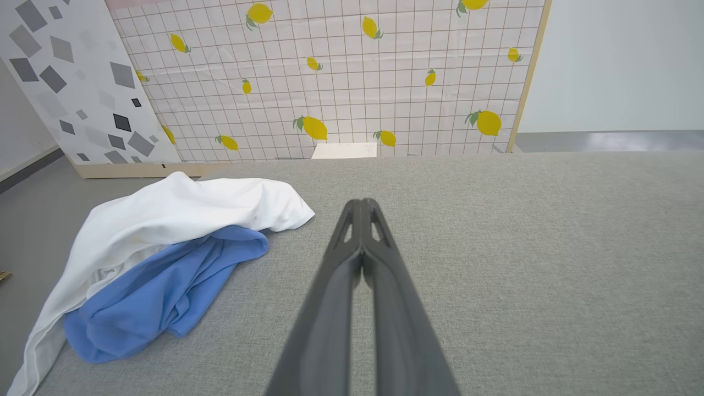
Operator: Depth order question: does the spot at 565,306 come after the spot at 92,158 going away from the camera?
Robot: no
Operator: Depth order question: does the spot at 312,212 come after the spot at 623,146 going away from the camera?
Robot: no
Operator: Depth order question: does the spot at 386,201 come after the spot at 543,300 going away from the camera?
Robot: yes
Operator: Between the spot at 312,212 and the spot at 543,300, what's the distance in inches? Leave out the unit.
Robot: 9.4
